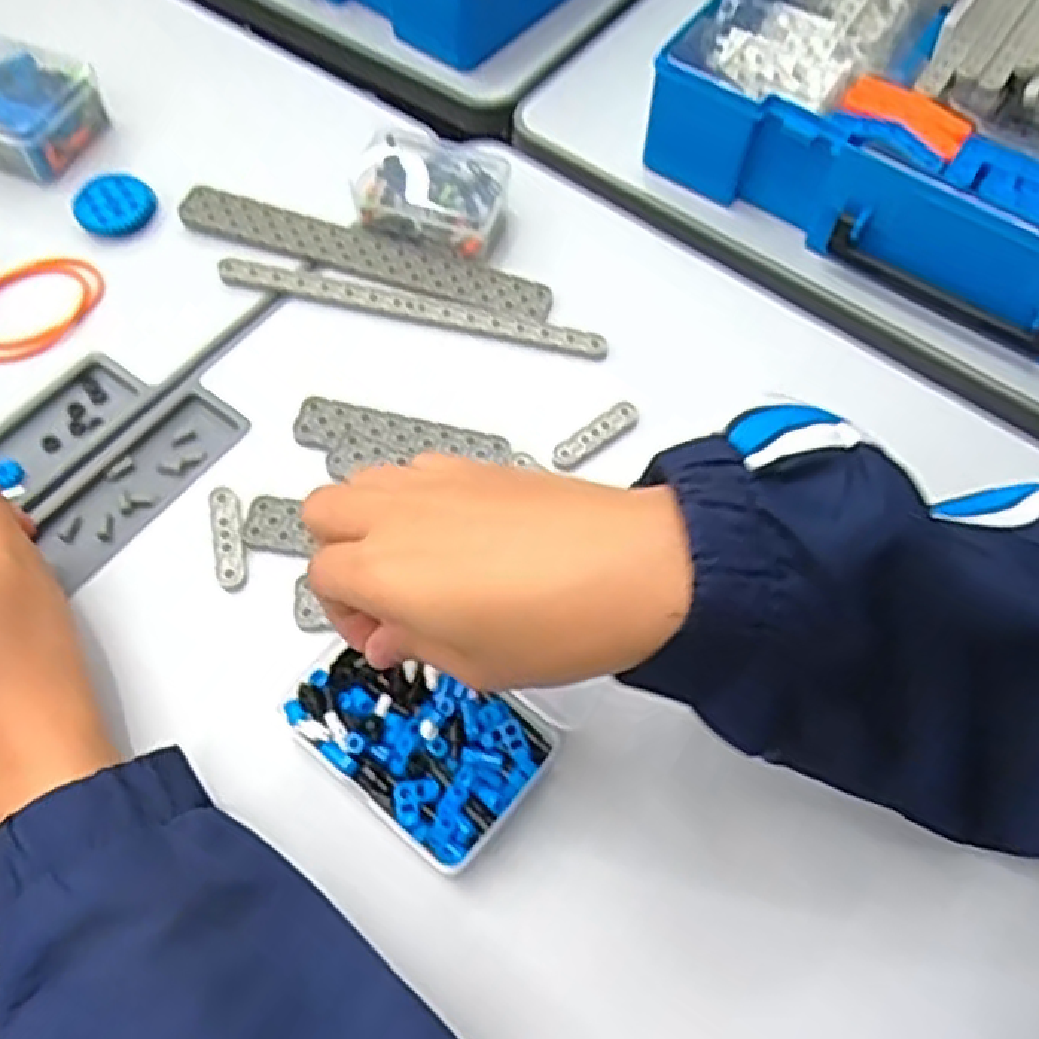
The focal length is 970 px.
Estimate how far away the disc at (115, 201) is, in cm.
51.2
